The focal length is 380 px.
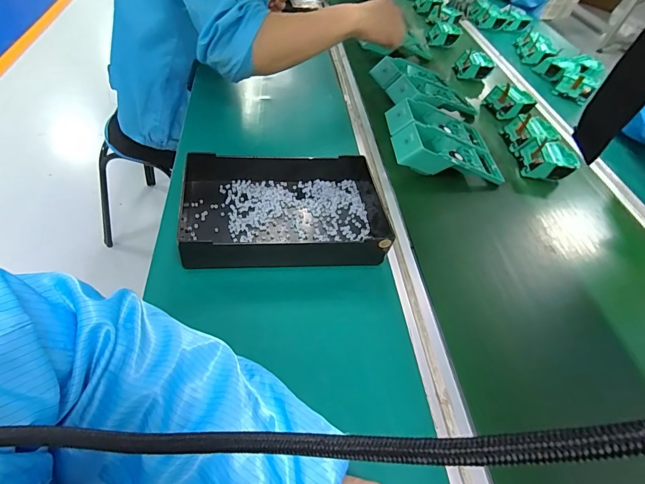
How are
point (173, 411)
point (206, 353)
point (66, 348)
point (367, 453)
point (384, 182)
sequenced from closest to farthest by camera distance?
point (367, 453)
point (66, 348)
point (173, 411)
point (206, 353)
point (384, 182)

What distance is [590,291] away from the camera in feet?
3.035

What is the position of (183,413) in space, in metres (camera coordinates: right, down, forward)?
(-0.111, 0.134, 0.289)

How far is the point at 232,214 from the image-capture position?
0.500 metres

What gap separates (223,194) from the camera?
521 mm

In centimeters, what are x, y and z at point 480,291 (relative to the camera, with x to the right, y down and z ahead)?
(40.1, 12.6, 103.5)

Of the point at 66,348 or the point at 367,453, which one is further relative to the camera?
the point at 66,348

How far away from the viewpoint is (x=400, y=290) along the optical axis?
47.9 centimetres

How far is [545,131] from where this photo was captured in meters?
0.753

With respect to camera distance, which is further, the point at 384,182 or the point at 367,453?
the point at 384,182

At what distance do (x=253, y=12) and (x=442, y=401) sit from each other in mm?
589

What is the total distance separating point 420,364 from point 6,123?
2.153 m

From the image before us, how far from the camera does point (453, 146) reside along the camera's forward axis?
0.688m

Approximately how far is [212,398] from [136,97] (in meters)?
0.732

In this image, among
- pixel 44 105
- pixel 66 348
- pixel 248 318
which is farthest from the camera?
pixel 44 105

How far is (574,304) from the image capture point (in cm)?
93.6

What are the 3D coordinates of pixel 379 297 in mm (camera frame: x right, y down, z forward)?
(65, 66, 462)

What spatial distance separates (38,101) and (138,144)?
55.53 inches

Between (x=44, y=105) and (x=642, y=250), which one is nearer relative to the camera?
(x=642, y=250)

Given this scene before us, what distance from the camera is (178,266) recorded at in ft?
1.452

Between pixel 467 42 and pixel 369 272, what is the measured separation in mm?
928

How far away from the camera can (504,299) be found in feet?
3.296

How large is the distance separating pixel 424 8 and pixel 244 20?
0.869m
